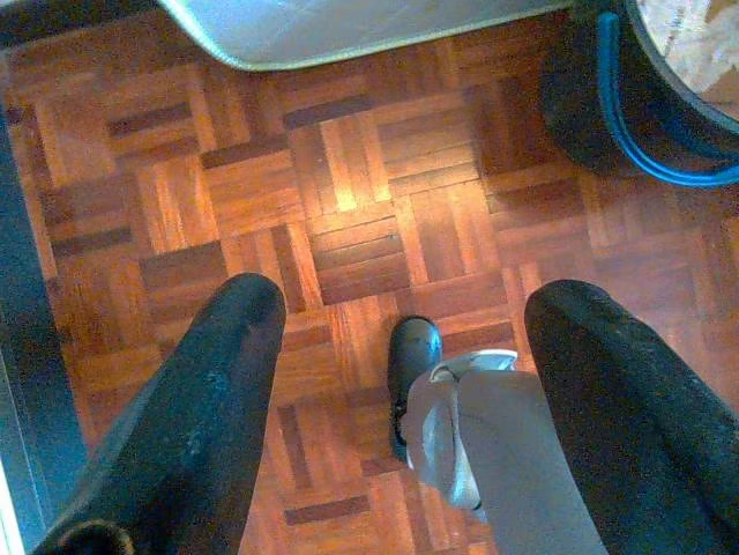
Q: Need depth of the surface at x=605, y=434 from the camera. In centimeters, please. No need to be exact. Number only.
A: 7
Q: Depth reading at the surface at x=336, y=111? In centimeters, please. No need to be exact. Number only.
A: 63
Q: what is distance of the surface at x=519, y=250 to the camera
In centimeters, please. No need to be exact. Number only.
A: 62
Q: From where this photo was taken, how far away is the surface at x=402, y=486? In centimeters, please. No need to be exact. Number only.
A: 65
